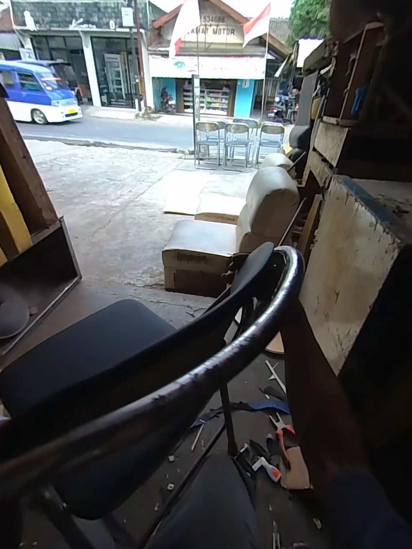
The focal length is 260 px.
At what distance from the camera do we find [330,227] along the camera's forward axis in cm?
91.3

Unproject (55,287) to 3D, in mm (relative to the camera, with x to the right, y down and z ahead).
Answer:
(-762, 66, 1311)

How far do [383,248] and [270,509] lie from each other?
2.480 feet

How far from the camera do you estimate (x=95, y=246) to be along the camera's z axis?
6.695 feet

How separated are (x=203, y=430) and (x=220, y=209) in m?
1.602

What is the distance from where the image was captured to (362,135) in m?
1.113

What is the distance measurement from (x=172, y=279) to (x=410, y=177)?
126.7 cm

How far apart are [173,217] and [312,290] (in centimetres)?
182.0

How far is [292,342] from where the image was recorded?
0.445 meters

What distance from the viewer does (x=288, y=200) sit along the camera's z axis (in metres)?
1.277

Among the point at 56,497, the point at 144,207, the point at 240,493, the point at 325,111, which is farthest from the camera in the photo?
the point at 144,207

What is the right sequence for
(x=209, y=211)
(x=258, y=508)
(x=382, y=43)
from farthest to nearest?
(x=209, y=211) > (x=382, y=43) > (x=258, y=508)

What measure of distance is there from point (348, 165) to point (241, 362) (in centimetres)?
131.3

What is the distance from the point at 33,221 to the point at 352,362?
139.4cm

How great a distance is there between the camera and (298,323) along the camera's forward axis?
45.0cm

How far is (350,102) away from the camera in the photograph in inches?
39.16

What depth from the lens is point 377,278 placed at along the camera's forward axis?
559mm

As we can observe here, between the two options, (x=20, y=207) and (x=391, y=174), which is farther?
(x=391, y=174)

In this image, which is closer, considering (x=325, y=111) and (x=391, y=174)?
(x=391, y=174)

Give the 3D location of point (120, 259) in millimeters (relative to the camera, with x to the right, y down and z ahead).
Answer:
(-627, -108, 1890)

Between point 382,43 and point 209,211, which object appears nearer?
point 382,43

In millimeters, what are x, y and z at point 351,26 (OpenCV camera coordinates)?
(582, -992, 1037)

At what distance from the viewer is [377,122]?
1.075 metres
